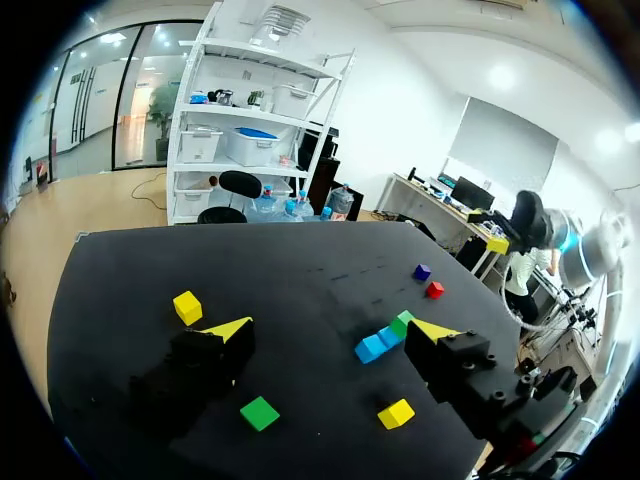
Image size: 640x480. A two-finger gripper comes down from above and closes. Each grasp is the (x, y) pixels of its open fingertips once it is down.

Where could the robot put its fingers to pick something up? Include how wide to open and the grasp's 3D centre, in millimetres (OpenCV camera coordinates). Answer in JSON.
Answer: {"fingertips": [[171, 322], [208, 306]], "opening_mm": 63, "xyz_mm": [-193, 97, 232]}

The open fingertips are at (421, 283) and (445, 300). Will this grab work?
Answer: Yes

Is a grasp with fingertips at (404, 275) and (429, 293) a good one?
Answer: No

